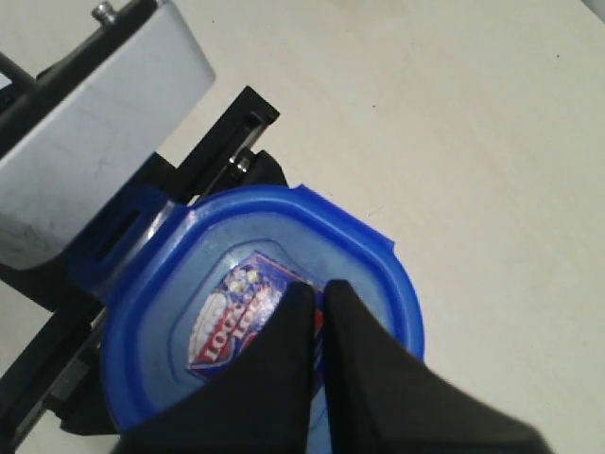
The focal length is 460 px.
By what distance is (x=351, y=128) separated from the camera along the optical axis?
0.332 m

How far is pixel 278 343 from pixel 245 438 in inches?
1.26

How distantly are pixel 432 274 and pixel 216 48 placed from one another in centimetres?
21.9

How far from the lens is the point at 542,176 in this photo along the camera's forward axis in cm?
33.7

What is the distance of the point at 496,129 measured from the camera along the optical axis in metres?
0.343

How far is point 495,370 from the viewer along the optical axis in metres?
0.299

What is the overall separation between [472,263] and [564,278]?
6.4 centimetres

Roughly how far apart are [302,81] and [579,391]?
0.275 meters

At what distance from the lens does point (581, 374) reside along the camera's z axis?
0.303m

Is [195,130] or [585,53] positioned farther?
[585,53]

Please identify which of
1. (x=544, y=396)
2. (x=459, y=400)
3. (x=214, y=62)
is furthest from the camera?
(x=214, y=62)

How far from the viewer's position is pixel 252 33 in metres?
0.344

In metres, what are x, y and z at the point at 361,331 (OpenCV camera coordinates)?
(0.011, 0.023, 0.089)

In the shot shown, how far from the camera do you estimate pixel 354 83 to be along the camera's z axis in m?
0.342

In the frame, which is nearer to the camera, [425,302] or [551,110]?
[425,302]

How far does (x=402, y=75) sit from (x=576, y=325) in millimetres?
209

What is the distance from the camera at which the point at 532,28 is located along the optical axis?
36.9 cm

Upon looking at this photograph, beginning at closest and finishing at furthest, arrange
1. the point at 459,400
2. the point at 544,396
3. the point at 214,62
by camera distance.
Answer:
the point at 459,400 < the point at 544,396 < the point at 214,62

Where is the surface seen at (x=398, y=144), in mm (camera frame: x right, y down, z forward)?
(69, -46, 332)

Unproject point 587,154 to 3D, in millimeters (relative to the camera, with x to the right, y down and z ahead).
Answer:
(209, -40, 345)

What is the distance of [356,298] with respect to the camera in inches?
4.15

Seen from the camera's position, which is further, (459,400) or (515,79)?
(515,79)

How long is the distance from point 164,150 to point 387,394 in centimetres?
27.6
